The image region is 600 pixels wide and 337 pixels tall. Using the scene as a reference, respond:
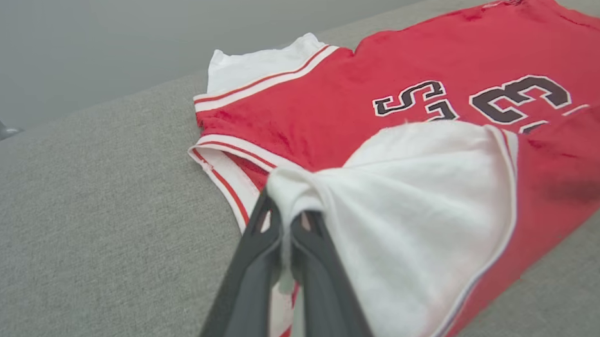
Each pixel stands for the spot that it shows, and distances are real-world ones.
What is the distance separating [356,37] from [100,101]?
0.478 meters

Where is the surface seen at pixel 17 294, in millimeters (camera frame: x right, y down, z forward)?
(-186, 84, 184)

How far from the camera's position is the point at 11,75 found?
0.469m

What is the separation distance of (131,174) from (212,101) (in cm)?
9.6

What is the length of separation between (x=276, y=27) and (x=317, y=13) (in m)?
0.088

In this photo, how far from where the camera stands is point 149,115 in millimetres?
304

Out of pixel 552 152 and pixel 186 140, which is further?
pixel 186 140

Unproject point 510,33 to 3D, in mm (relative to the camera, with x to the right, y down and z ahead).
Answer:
(223, -144, 345)

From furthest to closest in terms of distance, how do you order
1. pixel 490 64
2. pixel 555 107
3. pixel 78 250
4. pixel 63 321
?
pixel 490 64, pixel 555 107, pixel 78 250, pixel 63 321

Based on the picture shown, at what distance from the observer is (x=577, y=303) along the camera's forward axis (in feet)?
0.563

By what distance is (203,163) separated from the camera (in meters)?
0.239

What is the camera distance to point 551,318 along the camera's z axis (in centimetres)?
16.7

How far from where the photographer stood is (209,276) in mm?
185

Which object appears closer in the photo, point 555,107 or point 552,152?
point 552,152

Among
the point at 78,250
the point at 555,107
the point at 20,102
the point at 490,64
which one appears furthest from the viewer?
the point at 20,102

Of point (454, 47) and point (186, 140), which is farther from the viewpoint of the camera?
point (454, 47)

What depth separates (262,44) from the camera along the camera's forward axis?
61.9cm

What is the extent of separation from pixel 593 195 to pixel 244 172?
232mm

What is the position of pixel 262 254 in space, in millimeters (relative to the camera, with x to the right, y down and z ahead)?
(-9, 20, 74)

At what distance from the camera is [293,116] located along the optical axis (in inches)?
10.45

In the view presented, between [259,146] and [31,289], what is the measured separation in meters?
0.183

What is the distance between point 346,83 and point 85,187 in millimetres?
245

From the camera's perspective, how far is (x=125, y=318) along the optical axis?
172 mm
